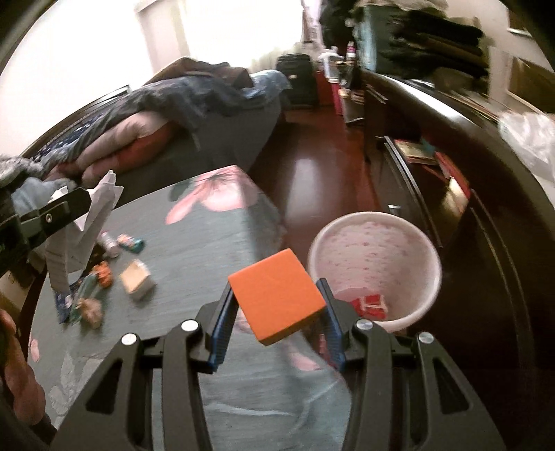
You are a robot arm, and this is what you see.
(1) In this image, is the dark red wooden floor at (319, 180) over 770 millimeters away from the camera?
Solution: yes
(2) Between the red-and-white wrapper at (371, 304) and the flat foam-like block at (278, 295), which is nearer the lens?
Solution: the flat foam-like block
(3) how far away is the grey-green floral tablecloth at (208, 250) from the camera in this shot
I need it in mm. Roughly is fine.
Solution: approx. 260 millimeters
(4) Where along the depth axis is the small tan cardboard box at (137, 279), counting from the camera? I need it in mm. Roughly is fine.
Solution: approx. 218 millimeters
(5) Measure the straight-line distance from the small tan cardboard box at (137, 279) to the dark red wooden floor at (319, 180). I need it in mm. Roughly is fine.
Solution: approx. 1195 millimeters
(6) Answer this for the image: pixel (427, 310) closer to the camera than pixel (299, 410)?
Solution: no
